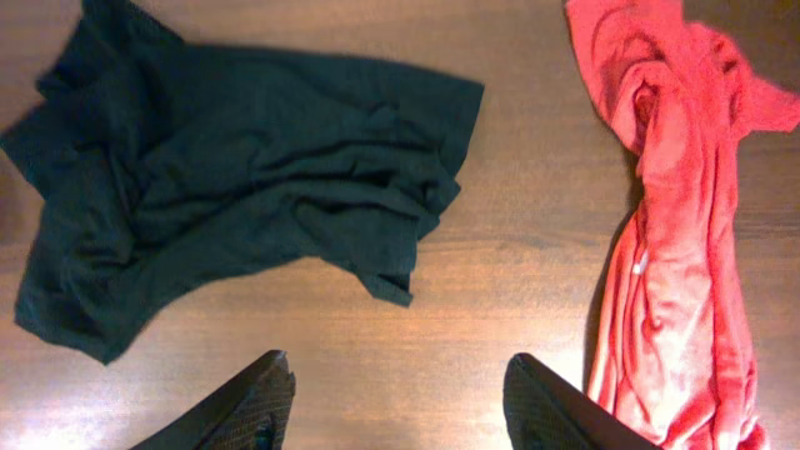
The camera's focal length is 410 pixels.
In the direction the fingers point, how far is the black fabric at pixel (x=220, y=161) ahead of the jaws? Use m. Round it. The approach depth from the fingertips to the black fabric at pixel (x=220, y=161) is about 0.38 m.
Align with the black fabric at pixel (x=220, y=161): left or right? For alignment with the black fabric at pixel (x=220, y=161), the direction of travel is left.
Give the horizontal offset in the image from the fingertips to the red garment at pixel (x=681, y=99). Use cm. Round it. I need to move sideways to line up with the red garment at pixel (x=681, y=99), and the move is 28 cm right.
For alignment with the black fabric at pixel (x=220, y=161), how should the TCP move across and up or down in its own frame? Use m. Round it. To line the gripper up with the black fabric at pixel (x=220, y=161) in its own frame, it should move 0.21 m left and 0.06 m down.
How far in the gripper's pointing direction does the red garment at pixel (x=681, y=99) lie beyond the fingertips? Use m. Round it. The red garment at pixel (x=681, y=99) lies ahead of the gripper tips, along the gripper axis, by 0.34 m.
